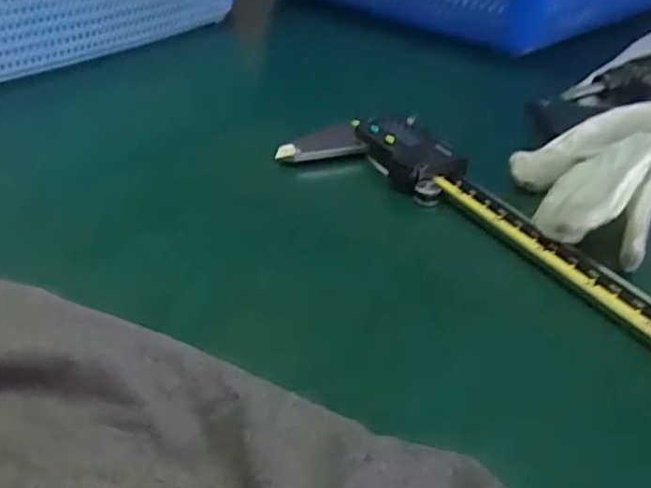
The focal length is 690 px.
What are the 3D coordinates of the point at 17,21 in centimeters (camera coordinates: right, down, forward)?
(-18.8, -13.6, 41.7)

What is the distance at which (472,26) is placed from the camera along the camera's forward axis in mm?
519

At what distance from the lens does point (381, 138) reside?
343mm

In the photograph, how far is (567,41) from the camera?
481 mm

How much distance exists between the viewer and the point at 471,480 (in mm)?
170

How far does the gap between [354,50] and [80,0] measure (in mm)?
237

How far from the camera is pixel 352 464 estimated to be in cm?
17.4

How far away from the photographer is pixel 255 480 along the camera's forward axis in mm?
173

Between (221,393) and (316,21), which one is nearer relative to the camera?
(221,393)

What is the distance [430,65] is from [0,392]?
0.402 metres

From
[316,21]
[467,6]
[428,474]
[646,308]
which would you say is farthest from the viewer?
[316,21]

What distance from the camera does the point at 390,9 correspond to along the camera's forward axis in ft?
1.726

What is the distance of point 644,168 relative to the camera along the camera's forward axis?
0.925ft

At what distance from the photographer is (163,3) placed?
19.80 inches

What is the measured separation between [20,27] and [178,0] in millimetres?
130

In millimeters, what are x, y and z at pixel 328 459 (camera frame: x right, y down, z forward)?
(1, 55, 176)

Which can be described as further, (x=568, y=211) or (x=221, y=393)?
(x=568, y=211)

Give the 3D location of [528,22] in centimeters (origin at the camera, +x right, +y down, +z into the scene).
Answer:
(15.1, -16.5, 51.1)

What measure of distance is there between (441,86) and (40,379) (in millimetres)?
392

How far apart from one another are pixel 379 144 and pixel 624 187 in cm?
11.8

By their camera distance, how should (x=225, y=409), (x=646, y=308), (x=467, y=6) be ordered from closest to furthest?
1. (x=225, y=409)
2. (x=646, y=308)
3. (x=467, y=6)

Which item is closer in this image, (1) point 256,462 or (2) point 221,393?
(1) point 256,462
